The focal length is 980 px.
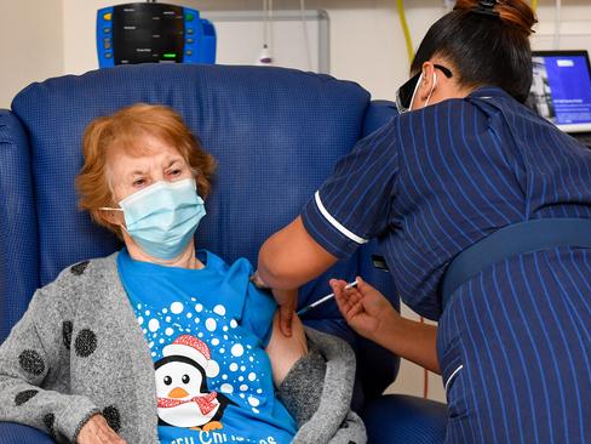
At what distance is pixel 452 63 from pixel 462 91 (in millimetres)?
43

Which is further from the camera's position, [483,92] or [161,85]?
[161,85]

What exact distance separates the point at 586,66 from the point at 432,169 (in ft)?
6.35

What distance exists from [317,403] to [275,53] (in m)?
1.82

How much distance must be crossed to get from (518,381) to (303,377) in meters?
0.53

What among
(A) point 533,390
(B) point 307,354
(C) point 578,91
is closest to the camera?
(A) point 533,390

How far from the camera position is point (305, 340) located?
1676 mm

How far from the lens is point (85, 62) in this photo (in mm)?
3240

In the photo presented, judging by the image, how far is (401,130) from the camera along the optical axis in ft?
4.30

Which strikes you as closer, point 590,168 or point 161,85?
point 590,168

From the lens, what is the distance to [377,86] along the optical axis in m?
3.25

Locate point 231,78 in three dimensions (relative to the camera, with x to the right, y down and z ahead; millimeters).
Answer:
(-118, -266, 1821)

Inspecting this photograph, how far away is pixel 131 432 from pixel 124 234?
35 centimetres

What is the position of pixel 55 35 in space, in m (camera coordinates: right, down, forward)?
(-0.78, -0.60, 3.18)

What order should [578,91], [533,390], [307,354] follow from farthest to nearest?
[578,91], [307,354], [533,390]

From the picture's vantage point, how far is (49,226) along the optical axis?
171 centimetres

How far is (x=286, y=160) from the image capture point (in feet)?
5.81

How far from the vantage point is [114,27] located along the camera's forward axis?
223cm

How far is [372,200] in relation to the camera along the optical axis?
1332 millimetres

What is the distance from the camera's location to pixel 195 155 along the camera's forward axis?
1.70 metres

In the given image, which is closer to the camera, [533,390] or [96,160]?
[533,390]

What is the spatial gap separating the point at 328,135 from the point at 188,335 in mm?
461

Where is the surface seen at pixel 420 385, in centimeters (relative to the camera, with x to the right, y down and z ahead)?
(41, 54, 323)
